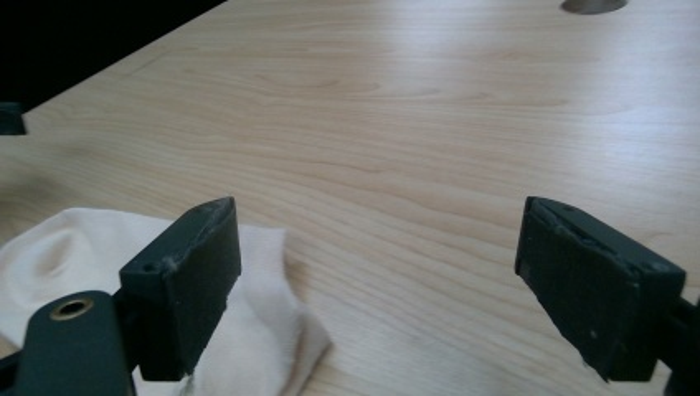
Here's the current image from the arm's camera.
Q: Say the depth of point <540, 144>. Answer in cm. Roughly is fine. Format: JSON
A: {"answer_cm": 20}
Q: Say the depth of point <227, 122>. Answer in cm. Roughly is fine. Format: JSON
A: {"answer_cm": 30}
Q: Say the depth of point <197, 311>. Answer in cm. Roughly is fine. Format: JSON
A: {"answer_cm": 7}
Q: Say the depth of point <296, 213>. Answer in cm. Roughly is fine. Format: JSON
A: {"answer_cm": 21}
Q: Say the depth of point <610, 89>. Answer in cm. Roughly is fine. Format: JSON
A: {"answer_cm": 22}
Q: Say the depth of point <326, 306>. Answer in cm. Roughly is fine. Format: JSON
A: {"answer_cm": 16}
